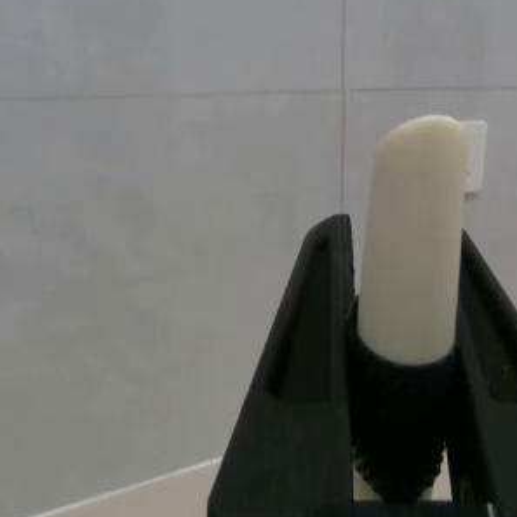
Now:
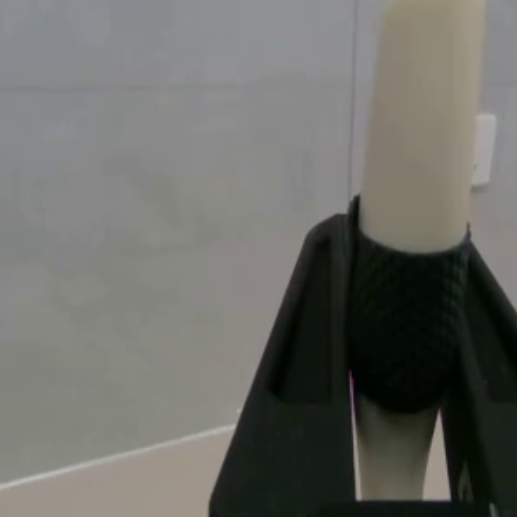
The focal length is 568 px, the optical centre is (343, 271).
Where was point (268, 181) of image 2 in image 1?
[259, 194]
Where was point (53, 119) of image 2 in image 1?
[31, 131]
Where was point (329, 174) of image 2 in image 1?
[321, 186]
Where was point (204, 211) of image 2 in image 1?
[193, 227]
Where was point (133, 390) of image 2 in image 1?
[120, 422]
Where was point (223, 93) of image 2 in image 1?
[210, 102]
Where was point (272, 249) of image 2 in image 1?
[264, 265]
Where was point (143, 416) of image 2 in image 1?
[132, 450]
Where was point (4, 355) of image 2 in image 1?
out of view
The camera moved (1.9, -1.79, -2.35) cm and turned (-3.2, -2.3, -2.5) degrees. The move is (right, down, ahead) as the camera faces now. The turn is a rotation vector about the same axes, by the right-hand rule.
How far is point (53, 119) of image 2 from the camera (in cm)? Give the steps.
In image 1: (31, 131)
Lens distortion: small
Without the rotation = (31, 131) rotated by (3.2, 2.3, 2.5) degrees = (62, 87)
Shift in y = 87 - 119 = -32 px
Pixels from centre = 87 - 271 = -184 px
Depth = (focal length * move down - pixels from centre * move ahead) / shift = (568 * (-1.79) - (-184) * (-2.35)) / (-32) = (-1016.72 - 432.4) / (-32) = -1449.12 / (-32) = 45.3 cm
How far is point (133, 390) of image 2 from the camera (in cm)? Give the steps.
In image 1: (120, 422)
Lens distortion: small
Without the rotation = (120, 422) rotated by (3.2, 2.3, 2.5) degrees = (143, 377)
Shift in y = 377 - 390 = -13 px
Pixels from centre = 377 - 271 = 106 px
Depth = (focal length * move down - pixels from centre * move ahead) / shift = (568 * (-1.79) - 106 * (-2.35)) / (-13) = (-1016.72 - (-249.1)) / (-13) = -767.62 / (-13) = 59.0 cm
